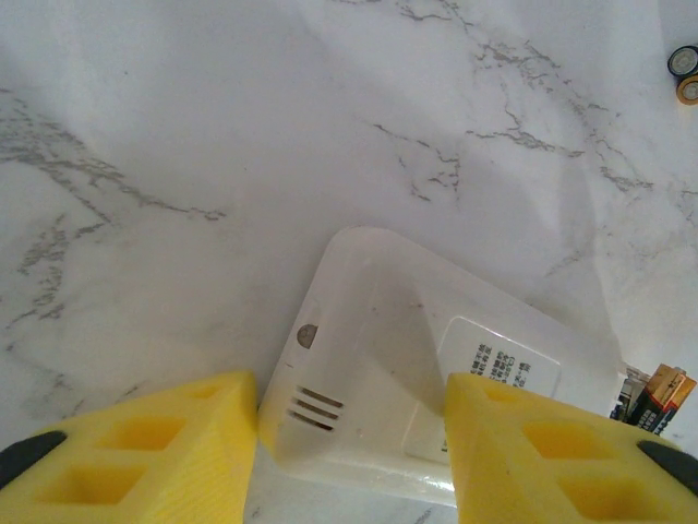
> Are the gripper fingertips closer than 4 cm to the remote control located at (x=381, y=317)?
Yep.
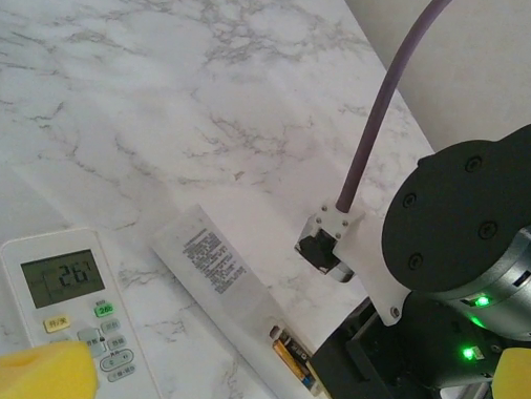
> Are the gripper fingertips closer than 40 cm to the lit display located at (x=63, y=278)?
Yep.
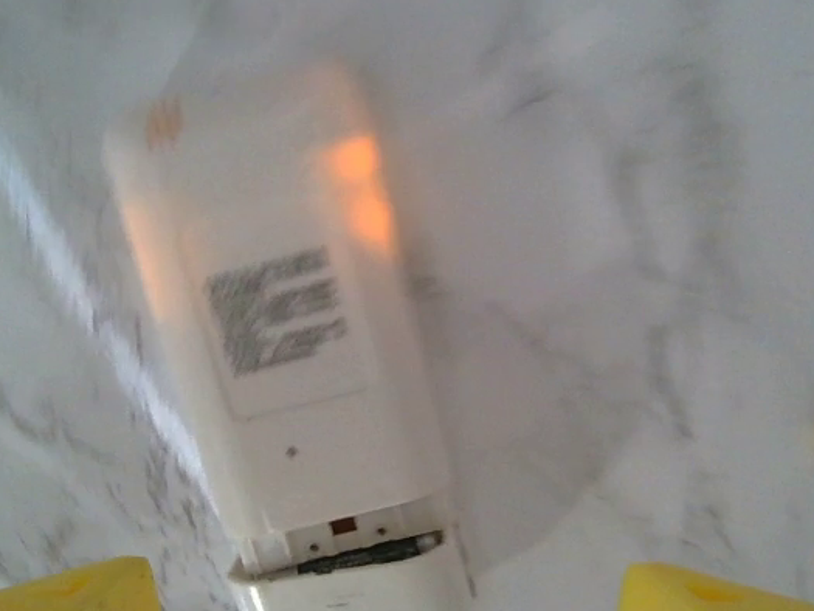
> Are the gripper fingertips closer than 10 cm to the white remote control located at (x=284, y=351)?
Yep.
